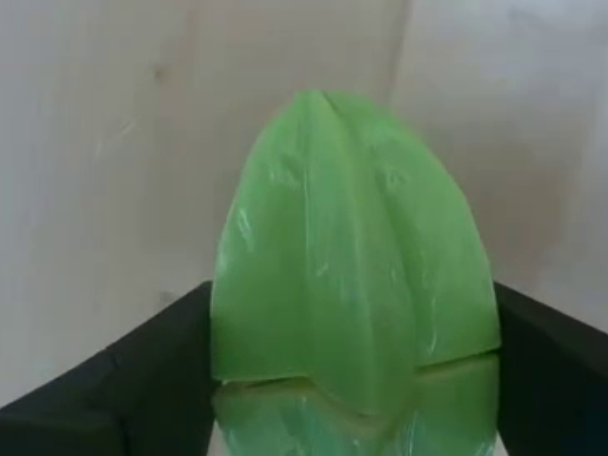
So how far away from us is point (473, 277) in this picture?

3.5in

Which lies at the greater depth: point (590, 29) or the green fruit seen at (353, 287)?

Point (590, 29)

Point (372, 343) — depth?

3.3in

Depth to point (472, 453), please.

3.6in

